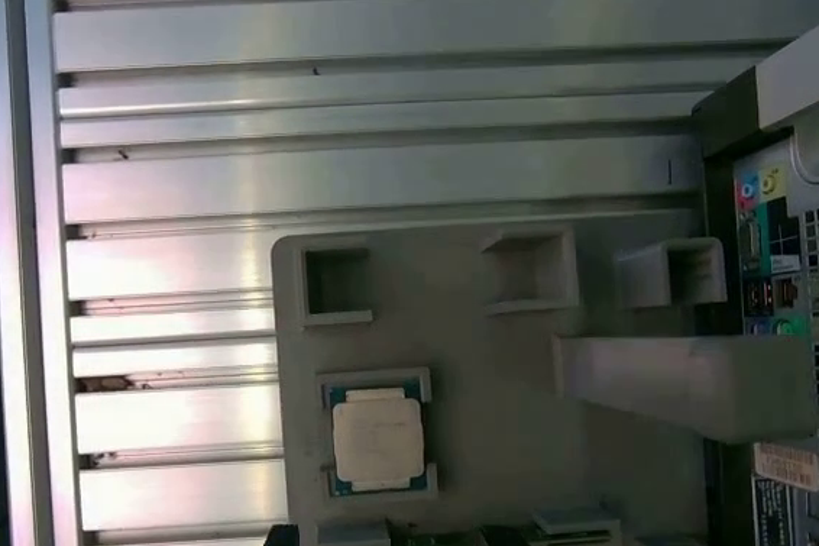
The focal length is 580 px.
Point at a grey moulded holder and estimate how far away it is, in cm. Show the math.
Pixel: (534, 259)
Edge pixels: (527, 224), (533, 311)
Apparent span = √((533 - 527)² + (311 - 224)²) = 87 px
Physical span ≈ 4.0 cm
Depth = focal length · physical span / apparent span = 580 · 4.0 / 87 = 26.7 cm
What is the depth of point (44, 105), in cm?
29.4
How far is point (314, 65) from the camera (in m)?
0.301
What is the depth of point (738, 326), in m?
0.285
